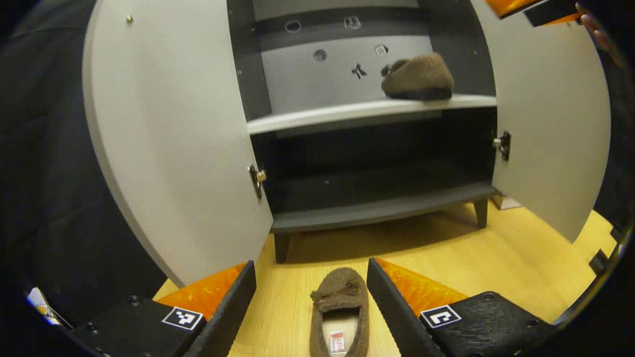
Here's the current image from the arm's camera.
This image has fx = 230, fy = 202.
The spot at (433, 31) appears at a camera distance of 46 centimeters.
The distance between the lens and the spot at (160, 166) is 17 centimeters.
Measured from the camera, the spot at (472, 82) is 39 centimeters away.
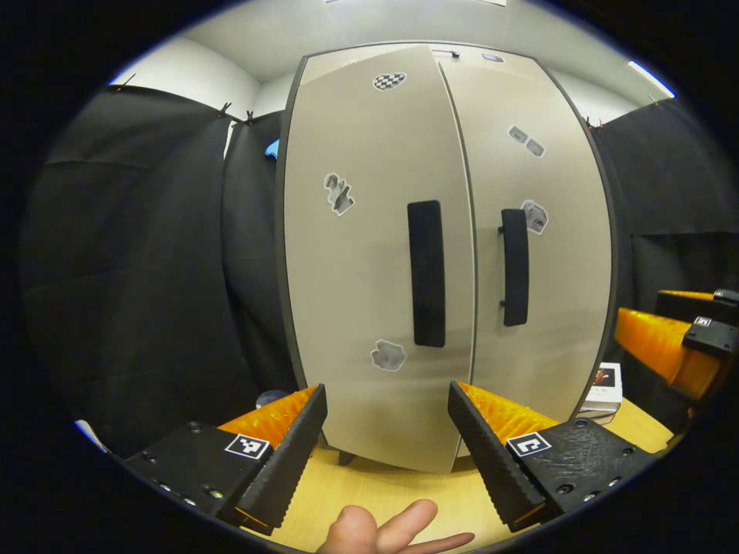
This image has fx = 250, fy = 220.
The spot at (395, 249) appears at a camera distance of 25 centimeters.
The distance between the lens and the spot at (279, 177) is 30 centimeters.
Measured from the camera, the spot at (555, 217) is 21 centimeters away.
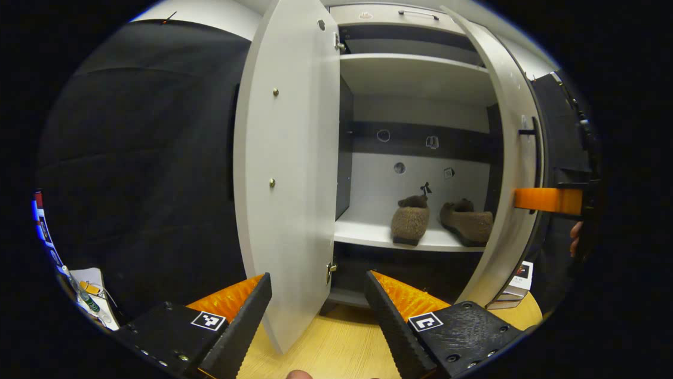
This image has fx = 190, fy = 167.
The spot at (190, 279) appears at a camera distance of 56 centimeters.
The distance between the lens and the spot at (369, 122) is 61 centimeters.
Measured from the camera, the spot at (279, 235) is 21 centimeters away.
